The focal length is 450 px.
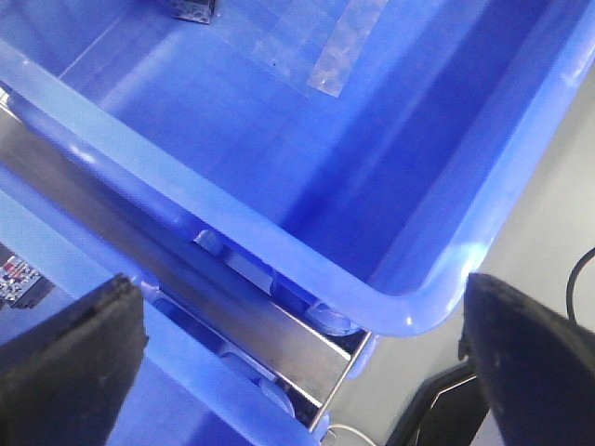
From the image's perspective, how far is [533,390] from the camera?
80 millimetres

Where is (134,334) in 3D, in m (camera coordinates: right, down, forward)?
(-0.034, 0.027, 0.095)

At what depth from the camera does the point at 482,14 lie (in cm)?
42.0

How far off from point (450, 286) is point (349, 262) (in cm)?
16.5

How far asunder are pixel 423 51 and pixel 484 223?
26.2cm

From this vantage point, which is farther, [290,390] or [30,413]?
[290,390]

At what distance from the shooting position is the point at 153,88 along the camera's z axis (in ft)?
1.22

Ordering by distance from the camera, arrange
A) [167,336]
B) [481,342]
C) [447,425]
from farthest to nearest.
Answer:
[447,425] → [167,336] → [481,342]

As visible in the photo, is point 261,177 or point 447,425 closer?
point 261,177

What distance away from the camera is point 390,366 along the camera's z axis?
97.0cm

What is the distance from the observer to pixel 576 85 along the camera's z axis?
0.692 ft

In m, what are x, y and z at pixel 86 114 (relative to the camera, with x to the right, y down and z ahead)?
(-0.087, -0.036, 0.190)

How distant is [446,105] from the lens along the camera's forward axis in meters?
0.39

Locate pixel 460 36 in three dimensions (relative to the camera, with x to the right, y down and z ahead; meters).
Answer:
(0.145, -0.148, 0.411)

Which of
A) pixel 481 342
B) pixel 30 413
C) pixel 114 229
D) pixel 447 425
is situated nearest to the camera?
pixel 30 413

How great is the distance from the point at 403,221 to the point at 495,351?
264 mm

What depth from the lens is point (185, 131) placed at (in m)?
0.36

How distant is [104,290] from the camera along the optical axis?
90mm

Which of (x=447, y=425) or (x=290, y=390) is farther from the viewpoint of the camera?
(x=447, y=425)

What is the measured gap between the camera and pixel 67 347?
0.238 ft

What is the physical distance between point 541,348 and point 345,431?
959mm

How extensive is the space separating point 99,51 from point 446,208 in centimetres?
30.3

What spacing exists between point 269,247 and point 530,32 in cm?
36.1
